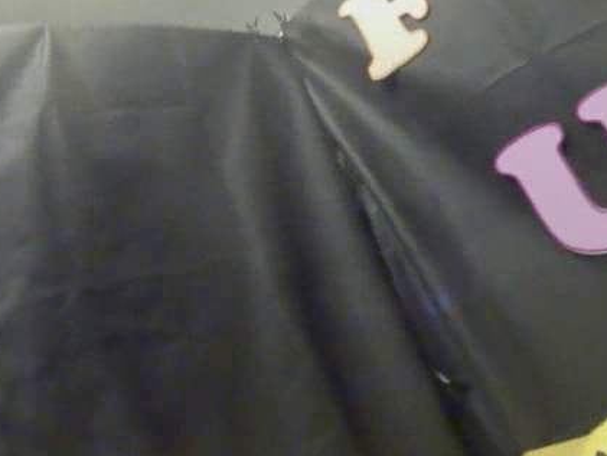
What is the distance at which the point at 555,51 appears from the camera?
732mm

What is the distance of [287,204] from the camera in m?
0.944

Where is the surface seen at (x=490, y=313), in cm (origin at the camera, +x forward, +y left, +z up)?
(88.8, -37.5, -19.9)

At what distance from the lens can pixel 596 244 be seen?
72.4 cm

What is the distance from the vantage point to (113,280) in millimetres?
735

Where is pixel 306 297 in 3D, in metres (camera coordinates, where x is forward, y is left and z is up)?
(0.869, -0.003, -0.146)

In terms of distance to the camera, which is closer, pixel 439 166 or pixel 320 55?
pixel 439 166

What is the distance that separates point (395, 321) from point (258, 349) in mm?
286

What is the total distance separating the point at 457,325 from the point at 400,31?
0.750 metres

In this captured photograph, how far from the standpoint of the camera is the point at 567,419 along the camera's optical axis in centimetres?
78.2

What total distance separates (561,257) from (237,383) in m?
0.633

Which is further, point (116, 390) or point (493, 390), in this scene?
point (493, 390)

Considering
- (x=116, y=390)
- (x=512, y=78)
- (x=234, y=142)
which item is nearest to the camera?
(x=116, y=390)

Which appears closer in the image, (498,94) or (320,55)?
(498,94)

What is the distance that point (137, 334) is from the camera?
0.714m

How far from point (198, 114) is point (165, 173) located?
175mm

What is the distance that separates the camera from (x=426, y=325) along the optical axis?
946 millimetres

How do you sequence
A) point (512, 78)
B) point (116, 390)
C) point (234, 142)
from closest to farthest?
1. point (116, 390)
2. point (512, 78)
3. point (234, 142)

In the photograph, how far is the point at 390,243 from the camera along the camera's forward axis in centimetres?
100.6

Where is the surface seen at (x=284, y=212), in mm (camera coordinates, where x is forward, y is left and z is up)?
(927, 38, 34)

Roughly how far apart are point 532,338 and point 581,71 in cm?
60.7

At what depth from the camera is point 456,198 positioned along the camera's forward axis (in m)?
0.916

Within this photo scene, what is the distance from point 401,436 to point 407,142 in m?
0.684
